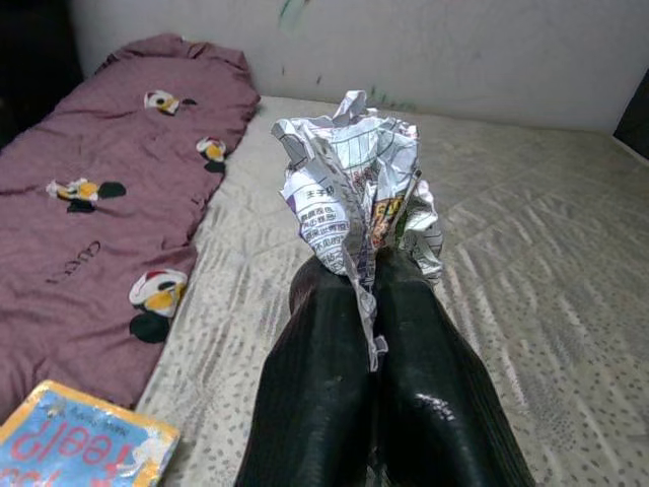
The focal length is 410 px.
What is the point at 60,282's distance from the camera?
60.3cm

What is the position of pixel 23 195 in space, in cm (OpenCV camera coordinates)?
(-56.6, -8.6, 77.8)

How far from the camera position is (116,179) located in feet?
2.750

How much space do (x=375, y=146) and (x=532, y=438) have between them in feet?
1.769

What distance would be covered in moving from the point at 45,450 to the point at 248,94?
1.026 m

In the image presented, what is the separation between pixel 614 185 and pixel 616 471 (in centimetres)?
87.4

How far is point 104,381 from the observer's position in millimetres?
490

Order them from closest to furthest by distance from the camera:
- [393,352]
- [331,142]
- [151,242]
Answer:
[393,352] → [331,142] → [151,242]

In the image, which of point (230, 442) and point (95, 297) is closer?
point (230, 442)

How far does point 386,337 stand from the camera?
0.065 m

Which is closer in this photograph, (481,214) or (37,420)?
(37,420)

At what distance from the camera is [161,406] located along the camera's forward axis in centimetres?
49.3

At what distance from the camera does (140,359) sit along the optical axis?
52.7 cm

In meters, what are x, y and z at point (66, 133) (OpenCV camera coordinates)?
(-0.604, -0.252, 0.966)

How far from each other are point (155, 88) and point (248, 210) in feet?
1.922

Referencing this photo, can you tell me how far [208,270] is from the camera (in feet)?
2.252

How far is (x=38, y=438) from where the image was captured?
41.9cm

